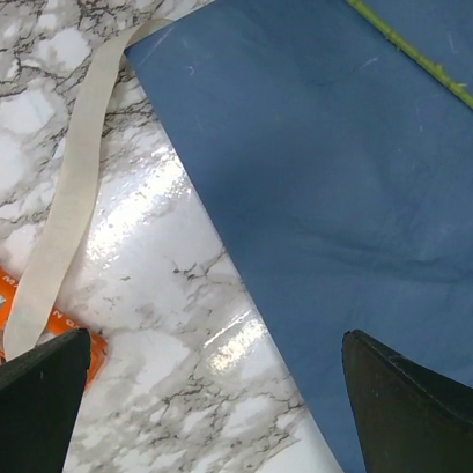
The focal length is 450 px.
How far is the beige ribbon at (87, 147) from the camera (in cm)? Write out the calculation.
Physical size ≈ 20.7 cm
Edges: (5, 351), (137, 25)
Apparent size = √((137 - 5)² + (351 - 25)²) = 352 px
Depth = focal length × physical size / apparent size = 450 × 20.7 / 352 = 26.5 cm
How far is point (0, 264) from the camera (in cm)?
28.9
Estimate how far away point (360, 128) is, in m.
0.279
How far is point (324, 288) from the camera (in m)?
0.301
